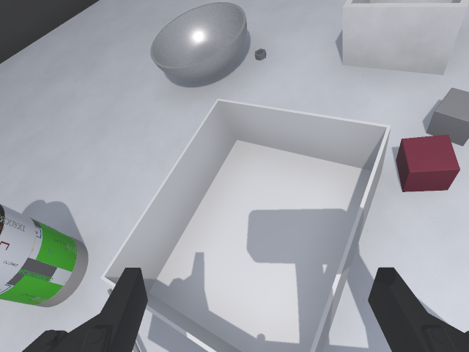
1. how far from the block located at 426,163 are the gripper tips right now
15.1 cm
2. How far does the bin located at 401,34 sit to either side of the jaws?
Right by 13.7 cm
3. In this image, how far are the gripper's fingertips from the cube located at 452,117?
19.7 cm
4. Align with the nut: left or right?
Right
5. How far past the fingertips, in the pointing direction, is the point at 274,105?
22.2 cm
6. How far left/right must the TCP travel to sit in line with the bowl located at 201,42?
Left by 5.8 cm
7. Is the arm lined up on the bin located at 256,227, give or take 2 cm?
No
